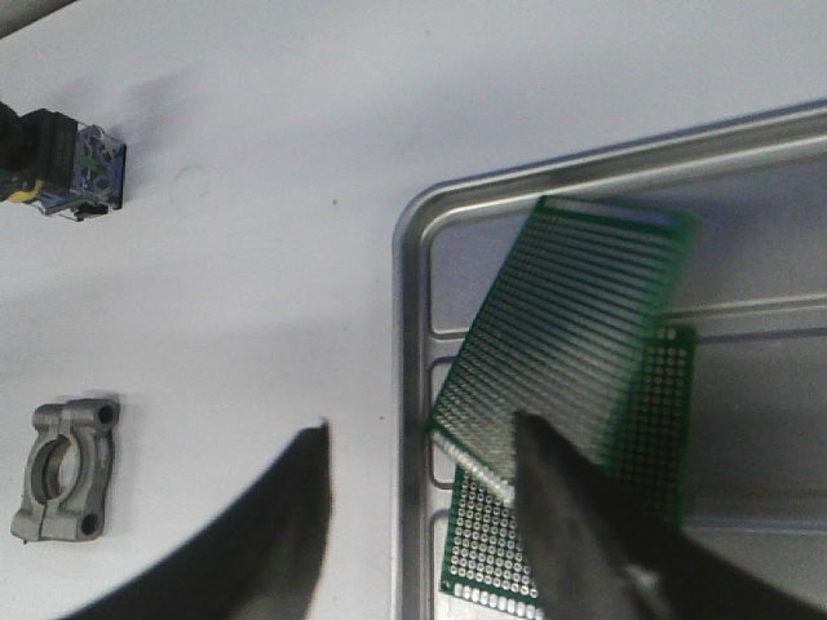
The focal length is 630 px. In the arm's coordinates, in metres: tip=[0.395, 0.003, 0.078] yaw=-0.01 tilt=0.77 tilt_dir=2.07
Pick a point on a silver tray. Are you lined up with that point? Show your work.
Silver tray: pixel (751, 175)
Going straight down, the gripper lands at: (537, 475)
Gap right in the image ≈ 0.065 m
Gap up in the image ≈ 0.077 m
Image right, in the arm's axes = (cos(yaw), sin(yaw)) = (cos(-0.01), sin(-0.01)) = (1.000, -0.010)
Image up, in the arm's axes = (-sin(yaw), cos(yaw)) = (0.010, 1.000)
Move = gap right × image right + gap up × image up = 0.065 × (1.000, -0.010) + 0.077 × (0.010, 1.000) = (0.066, 0.076) m
Target = tip + move = (0.395, 0.003) + (0.066, 0.076) = (0.461, 0.079) m
Distance to move = √(0.066² + 0.076²) = 0.101 m
Lined up (within 0.02 m)? 0.101 ≥ 0.02, so no
